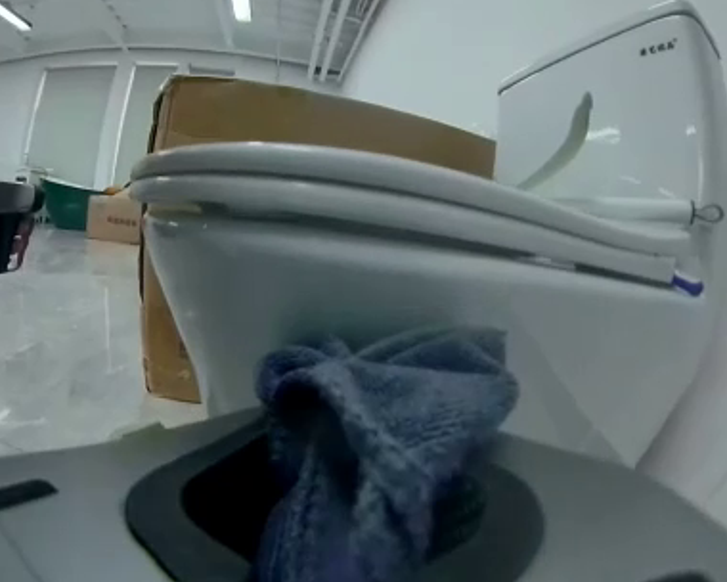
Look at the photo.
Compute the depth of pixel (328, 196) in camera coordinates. 9.7 centimetres from the camera.
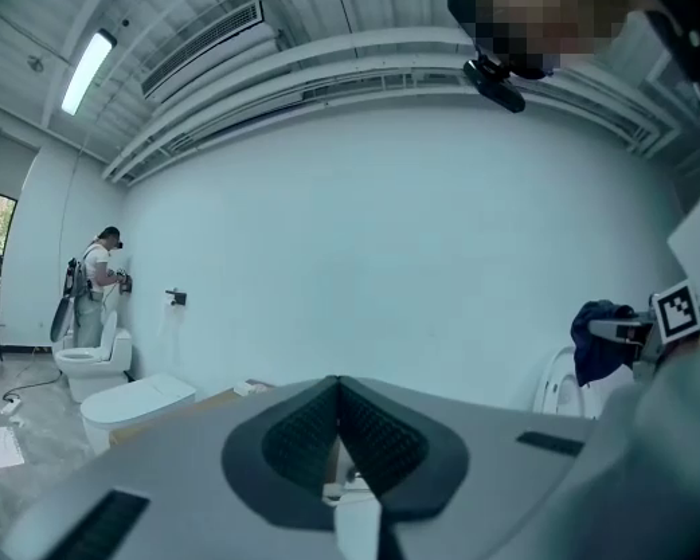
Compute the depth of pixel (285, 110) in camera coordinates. 119.2 centimetres from the camera.
